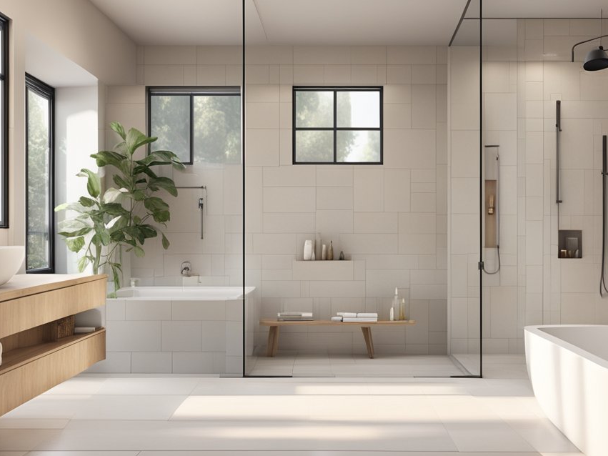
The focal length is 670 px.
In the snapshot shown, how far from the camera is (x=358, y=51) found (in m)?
5.92

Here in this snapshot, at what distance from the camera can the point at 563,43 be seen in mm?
4803

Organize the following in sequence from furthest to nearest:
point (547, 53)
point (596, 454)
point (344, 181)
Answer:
point (344, 181), point (547, 53), point (596, 454)

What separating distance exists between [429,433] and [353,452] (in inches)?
21.9

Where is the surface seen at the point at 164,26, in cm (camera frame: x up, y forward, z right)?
(183, 608, -126)

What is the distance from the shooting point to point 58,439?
3.64 m

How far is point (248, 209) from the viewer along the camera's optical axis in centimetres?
533

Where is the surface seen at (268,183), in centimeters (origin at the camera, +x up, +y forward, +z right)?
(37, 549, -29)

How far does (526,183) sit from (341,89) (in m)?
1.68

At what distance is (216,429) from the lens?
383 cm

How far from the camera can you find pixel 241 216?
637 centimetres

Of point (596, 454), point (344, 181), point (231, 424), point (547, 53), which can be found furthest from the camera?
point (344, 181)

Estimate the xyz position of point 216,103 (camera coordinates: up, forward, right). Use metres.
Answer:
(1.24, 6.66, -0.87)

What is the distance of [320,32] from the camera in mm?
5331

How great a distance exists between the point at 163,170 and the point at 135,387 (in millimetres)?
2427

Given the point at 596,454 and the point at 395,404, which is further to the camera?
the point at 395,404

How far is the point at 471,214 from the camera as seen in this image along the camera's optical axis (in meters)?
5.31

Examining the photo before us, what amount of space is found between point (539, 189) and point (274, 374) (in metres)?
2.45

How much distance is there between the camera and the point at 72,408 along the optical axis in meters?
4.31

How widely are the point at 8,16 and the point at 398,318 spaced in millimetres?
3729

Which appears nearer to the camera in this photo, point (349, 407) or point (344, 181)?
point (349, 407)

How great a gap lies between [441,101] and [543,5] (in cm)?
130
